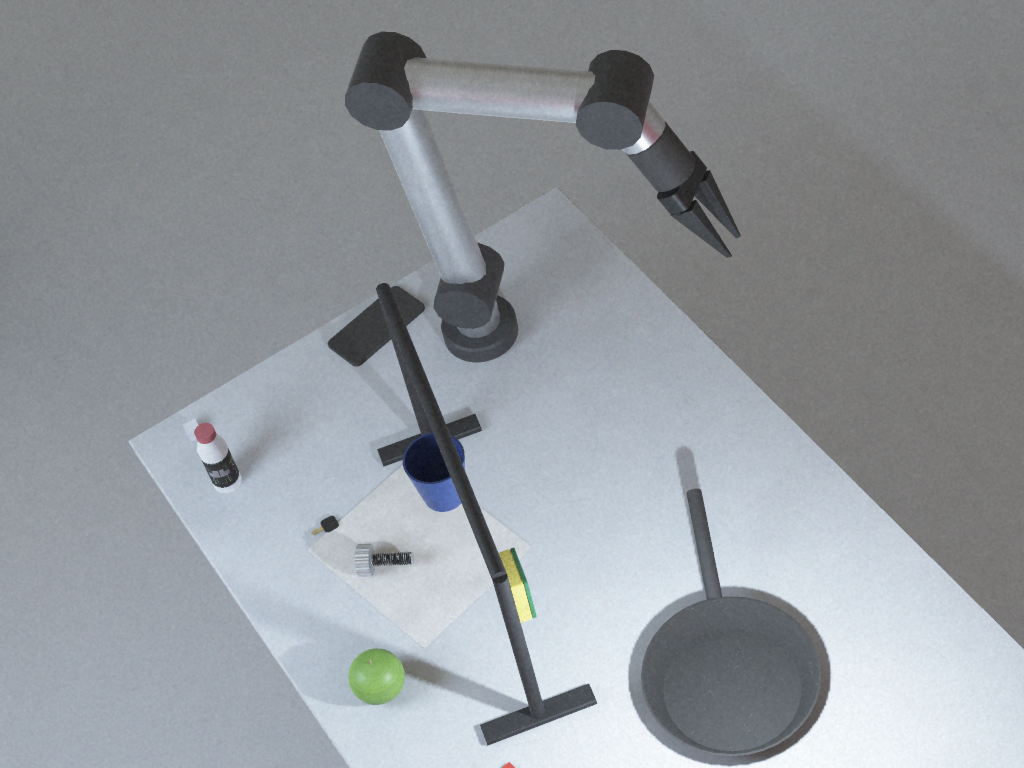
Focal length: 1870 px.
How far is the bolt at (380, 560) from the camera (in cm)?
270.8
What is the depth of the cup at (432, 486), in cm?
243.6
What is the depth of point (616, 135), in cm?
251.8
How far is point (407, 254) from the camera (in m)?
4.064
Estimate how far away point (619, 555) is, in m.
2.695
